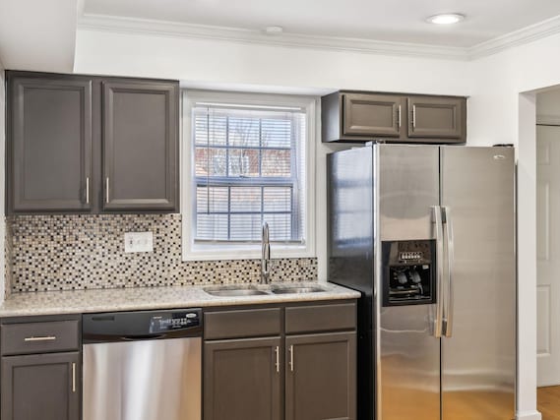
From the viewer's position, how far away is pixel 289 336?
3.59 m

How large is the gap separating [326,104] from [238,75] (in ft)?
2.22

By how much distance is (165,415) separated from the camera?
3.35 meters

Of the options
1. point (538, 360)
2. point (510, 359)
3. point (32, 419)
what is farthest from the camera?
point (538, 360)

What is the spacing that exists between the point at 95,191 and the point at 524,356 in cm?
285

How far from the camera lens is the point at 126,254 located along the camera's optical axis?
3.89 meters

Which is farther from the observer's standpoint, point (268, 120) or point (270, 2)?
point (268, 120)

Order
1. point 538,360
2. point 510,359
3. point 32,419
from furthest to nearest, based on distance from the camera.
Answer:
1. point 538,360
2. point 510,359
3. point 32,419

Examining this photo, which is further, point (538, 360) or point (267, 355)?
point (538, 360)

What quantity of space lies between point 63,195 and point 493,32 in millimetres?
2762

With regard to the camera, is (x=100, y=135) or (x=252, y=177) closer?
(x=100, y=135)

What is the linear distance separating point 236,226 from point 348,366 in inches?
46.2

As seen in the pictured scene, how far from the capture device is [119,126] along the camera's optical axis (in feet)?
11.7

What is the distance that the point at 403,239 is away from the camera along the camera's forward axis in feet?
12.0

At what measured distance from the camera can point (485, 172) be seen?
3.81m

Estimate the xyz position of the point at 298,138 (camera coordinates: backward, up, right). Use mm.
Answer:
(-4277, 495, 129)

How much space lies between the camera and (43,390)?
316 cm

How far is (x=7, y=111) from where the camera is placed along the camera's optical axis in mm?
3383

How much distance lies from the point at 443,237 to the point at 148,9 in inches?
83.9

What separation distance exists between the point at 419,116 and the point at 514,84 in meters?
0.62

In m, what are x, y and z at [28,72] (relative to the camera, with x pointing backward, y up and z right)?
(-3.41, 0.75, -1.38)

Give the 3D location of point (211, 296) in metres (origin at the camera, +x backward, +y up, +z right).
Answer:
(-3.59, -0.50, -0.40)

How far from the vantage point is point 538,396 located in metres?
4.53
